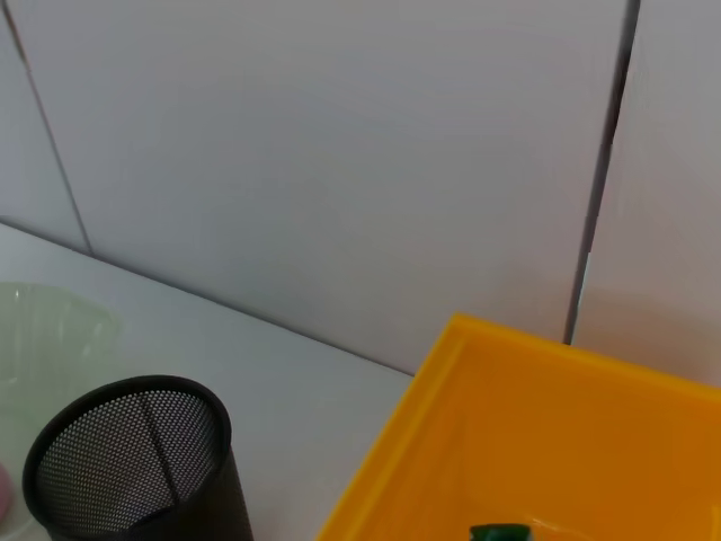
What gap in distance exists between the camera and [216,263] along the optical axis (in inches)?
19.87

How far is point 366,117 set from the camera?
365 mm

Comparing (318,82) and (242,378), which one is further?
(242,378)

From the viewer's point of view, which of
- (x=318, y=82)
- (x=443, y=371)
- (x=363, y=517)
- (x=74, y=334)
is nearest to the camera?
(x=363, y=517)

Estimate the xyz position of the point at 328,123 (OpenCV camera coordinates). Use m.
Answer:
(-0.022, -0.082, 0.379)

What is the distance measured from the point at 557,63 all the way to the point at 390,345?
0.223 m

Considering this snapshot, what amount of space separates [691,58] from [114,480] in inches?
12.30

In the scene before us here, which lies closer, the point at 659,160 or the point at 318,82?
the point at 659,160

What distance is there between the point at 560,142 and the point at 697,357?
133mm

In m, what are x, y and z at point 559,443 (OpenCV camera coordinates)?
(0.096, 0.086, 0.343)

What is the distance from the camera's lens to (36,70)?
0.483m

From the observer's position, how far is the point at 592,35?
0.939 ft

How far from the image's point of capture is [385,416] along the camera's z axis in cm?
43.1

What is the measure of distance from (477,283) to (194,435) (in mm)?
175

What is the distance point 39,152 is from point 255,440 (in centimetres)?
29.8

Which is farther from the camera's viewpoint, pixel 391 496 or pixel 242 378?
pixel 242 378

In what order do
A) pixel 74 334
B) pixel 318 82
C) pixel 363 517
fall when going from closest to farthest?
1. pixel 363 517
2. pixel 318 82
3. pixel 74 334

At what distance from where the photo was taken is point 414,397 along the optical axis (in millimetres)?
288

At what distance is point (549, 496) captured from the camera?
1.191ft

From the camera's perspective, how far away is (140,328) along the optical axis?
1.659 feet

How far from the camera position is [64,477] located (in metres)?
0.298

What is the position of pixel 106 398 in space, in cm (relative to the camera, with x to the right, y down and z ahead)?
(-11.9, 5.8, 31.4)

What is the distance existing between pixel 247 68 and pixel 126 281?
244mm
